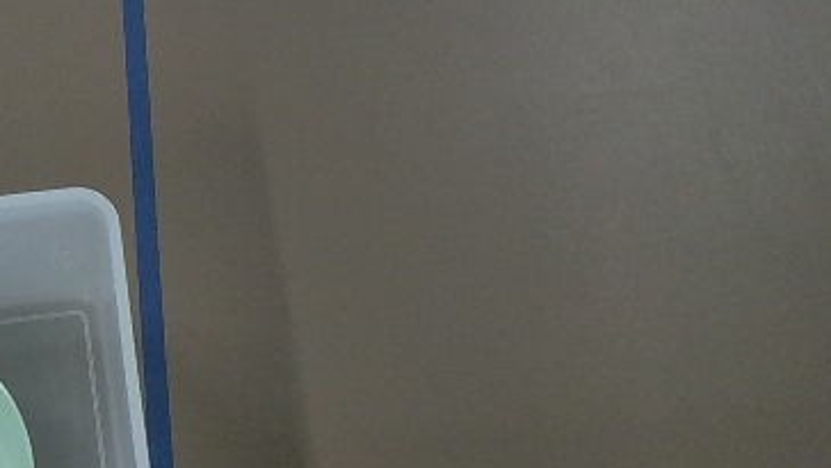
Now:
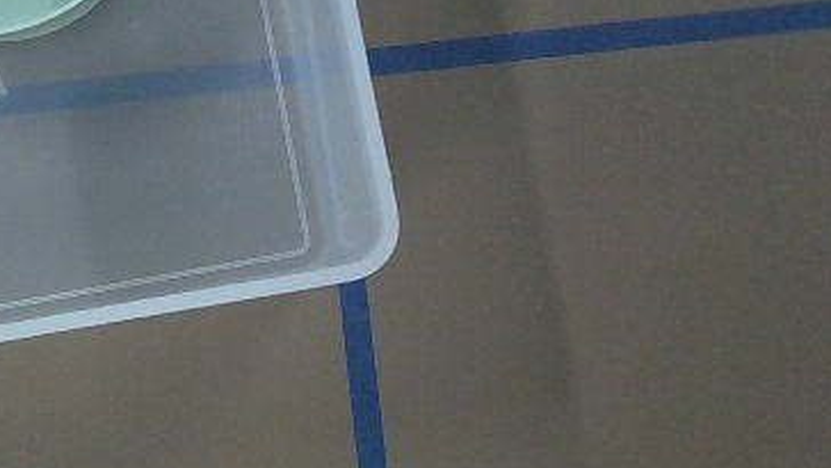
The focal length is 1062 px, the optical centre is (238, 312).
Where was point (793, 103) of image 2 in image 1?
out of view
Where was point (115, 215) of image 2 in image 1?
out of view
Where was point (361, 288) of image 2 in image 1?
out of view
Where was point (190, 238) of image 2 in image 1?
out of view
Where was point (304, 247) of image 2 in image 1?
out of view
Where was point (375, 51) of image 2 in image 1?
out of view
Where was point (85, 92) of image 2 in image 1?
out of view
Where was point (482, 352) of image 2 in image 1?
out of view
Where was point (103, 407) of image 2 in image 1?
out of view
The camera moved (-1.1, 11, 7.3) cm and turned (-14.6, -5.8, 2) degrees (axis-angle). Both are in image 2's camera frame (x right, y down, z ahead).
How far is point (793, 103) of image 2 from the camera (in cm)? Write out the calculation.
In image 1: out of view, so can't triangulate
Depth ≈ 37.3 cm
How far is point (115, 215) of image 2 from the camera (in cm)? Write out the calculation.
In image 1: out of view, so can't triangulate
Depth ≈ 37.4 cm
